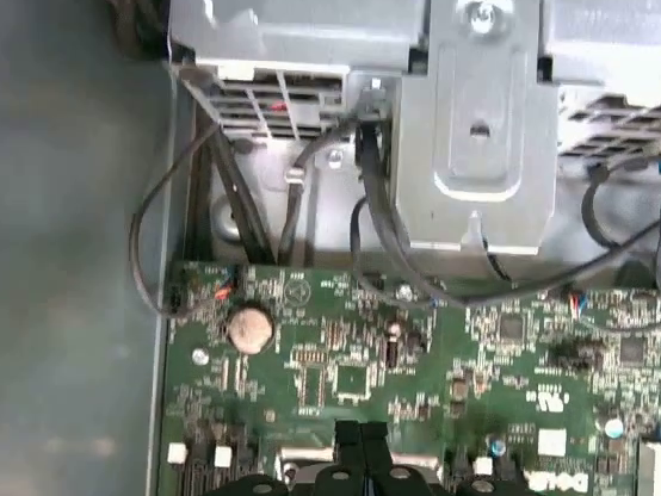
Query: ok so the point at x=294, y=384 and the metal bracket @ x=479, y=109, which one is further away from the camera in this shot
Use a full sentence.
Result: Between the point at x=294, y=384 and the metal bracket @ x=479, y=109, the greater distance from the camera belongs to the point at x=294, y=384.
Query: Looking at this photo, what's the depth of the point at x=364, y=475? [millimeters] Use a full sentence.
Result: Along the camera's viewing axis, the point at x=364, y=475 is 112 mm out.
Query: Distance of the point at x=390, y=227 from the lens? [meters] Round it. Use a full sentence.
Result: In this image, the depth of the point at x=390, y=227 is roughly 0.15 m.
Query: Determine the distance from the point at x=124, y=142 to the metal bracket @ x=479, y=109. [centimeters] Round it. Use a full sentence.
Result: The estimated distance from the metal bracket @ x=479, y=109 to the point at x=124, y=142 is 12 cm.
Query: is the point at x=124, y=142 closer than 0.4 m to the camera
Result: Yes.
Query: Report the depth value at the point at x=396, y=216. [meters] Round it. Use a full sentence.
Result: Looking through the camera, the point at x=396, y=216 is about 0.15 m away.
